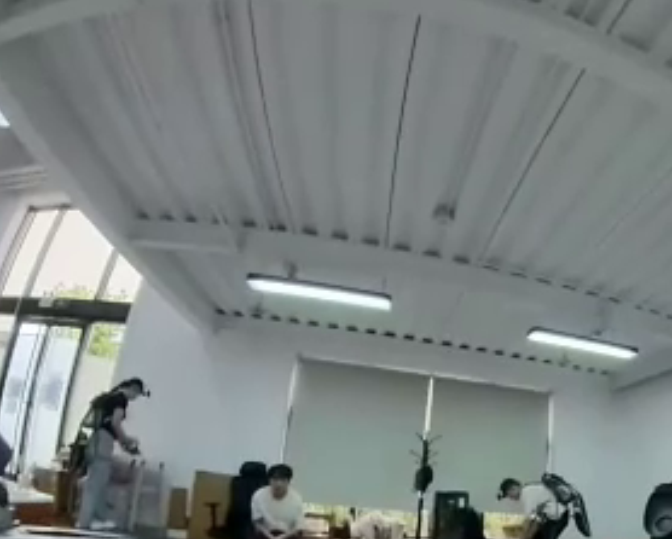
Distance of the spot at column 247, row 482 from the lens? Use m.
approximately 3.86 metres

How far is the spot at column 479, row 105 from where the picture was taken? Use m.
approximately 1.77 metres

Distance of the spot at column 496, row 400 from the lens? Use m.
approximately 4.28 metres

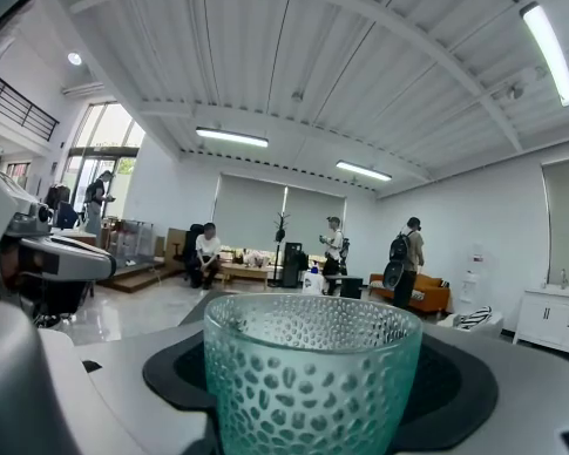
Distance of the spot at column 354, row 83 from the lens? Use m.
approximately 1.59 metres

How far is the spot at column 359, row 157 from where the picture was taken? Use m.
approximately 3.14 metres

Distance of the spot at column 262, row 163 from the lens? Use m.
approximately 4.38 metres

